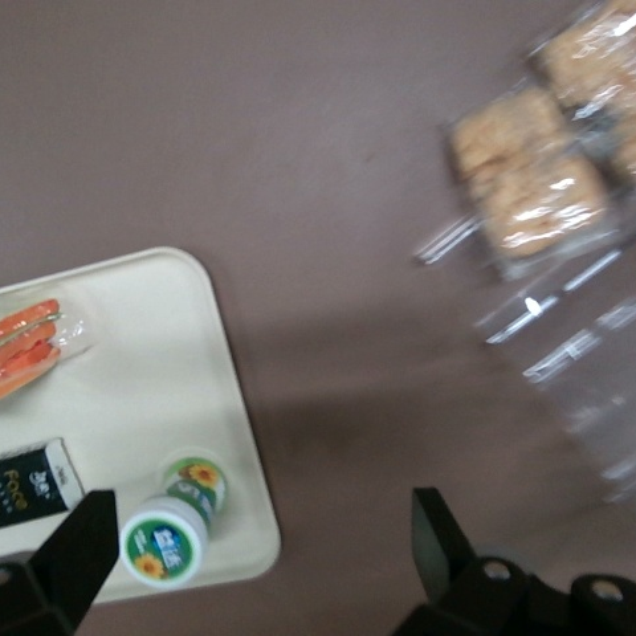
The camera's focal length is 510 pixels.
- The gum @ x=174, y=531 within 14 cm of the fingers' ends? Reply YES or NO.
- NO.
